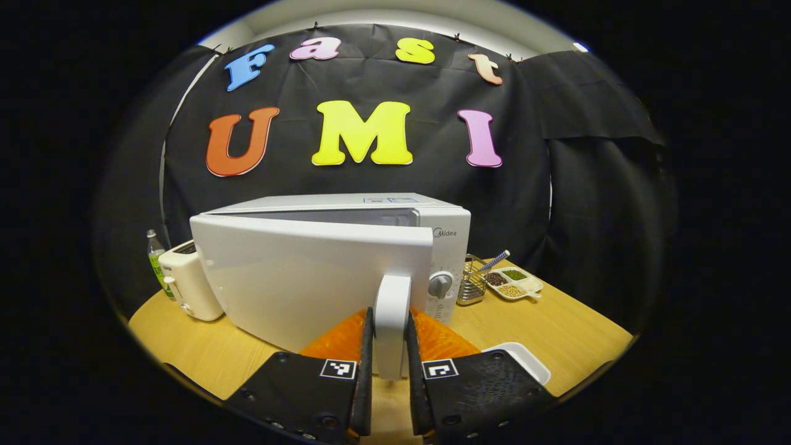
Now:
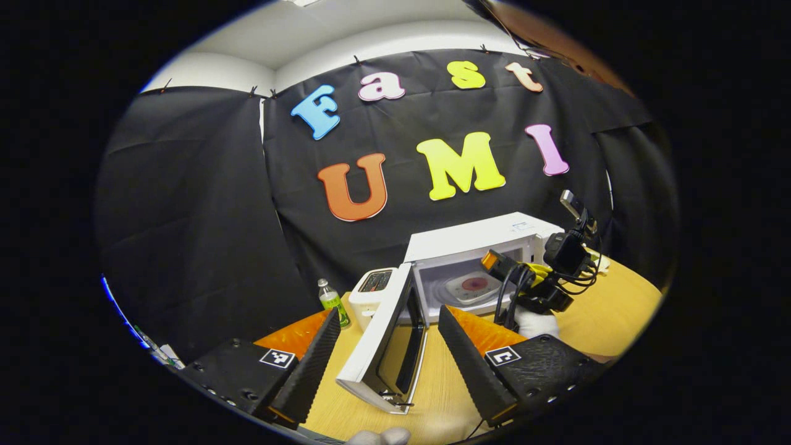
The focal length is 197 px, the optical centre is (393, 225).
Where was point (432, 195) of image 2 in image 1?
[315, 159]
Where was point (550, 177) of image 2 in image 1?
[473, 168]
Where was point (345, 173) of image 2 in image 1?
[234, 124]
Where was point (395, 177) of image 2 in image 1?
[281, 134]
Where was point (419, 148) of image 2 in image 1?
[320, 107]
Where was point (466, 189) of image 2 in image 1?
[359, 159]
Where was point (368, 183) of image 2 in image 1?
[251, 136]
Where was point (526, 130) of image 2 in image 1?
[460, 112]
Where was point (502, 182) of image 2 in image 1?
[407, 159]
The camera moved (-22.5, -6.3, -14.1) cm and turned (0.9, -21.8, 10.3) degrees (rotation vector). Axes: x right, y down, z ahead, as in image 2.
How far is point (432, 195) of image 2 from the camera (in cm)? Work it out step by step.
Same point in image 1: (315, 159)
Lens distortion: too large to triangulate
Depth by eye ≈ 79.1 cm
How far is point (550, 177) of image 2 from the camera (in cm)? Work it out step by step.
Same point in image 1: (473, 168)
Lens distortion: too large to triangulate
Depth by eye ≈ 68.1 cm
